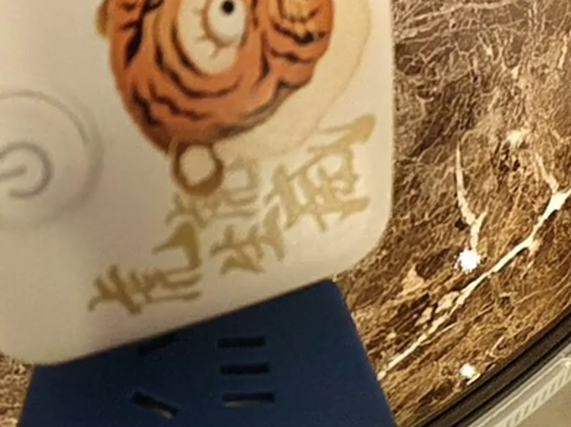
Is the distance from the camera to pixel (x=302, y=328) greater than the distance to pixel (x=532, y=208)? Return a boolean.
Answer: false
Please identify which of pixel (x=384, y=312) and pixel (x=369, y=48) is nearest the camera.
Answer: pixel (x=369, y=48)
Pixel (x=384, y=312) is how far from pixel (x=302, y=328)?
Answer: around 14.0 cm
